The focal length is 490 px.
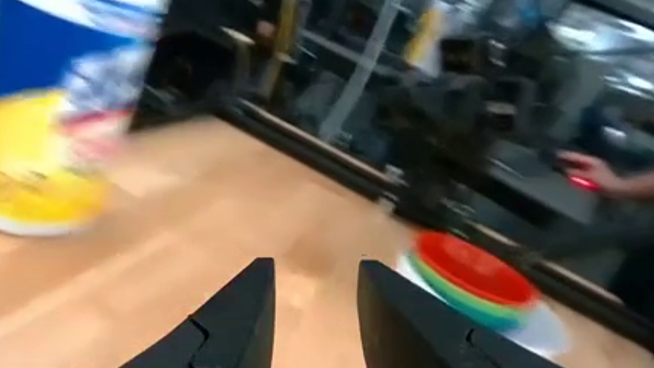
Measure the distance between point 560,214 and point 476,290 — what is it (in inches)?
26.65

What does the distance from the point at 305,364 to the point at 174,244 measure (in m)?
0.151

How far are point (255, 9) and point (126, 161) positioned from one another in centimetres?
245.8

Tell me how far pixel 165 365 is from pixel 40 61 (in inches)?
11.39

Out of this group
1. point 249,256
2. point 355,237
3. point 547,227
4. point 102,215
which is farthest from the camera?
point 547,227

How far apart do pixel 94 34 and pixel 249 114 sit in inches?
21.24

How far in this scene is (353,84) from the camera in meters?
1.226

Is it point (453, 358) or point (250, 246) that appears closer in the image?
point (453, 358)

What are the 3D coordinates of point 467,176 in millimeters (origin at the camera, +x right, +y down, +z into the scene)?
(197, -10, 729)

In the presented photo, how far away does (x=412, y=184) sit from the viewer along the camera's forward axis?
2.461 feet

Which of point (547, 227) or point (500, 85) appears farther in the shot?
point (547, 227)

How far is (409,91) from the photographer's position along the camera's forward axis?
21.84 inches

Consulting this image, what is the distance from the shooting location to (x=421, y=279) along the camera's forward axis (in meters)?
0.435

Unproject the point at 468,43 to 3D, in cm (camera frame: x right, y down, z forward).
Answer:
(15.7, -15.9, 57.8)

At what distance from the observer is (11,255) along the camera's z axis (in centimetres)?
30.9

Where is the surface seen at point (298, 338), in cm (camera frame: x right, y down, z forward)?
(-2.3, 11.9, 37.6)

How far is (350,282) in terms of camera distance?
1.629ft

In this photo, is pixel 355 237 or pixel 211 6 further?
pixel 211 6

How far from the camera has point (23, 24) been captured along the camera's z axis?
27.3cm

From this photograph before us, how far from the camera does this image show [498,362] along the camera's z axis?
65mm

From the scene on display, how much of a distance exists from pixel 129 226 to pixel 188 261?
0.061 metres

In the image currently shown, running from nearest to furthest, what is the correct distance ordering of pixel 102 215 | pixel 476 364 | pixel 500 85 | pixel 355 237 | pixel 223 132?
pixel 476 364 → pixel 102 215 → pixel 500 85 → pixel 355 237 → pixel 223 132

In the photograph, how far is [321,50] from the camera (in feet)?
4.015
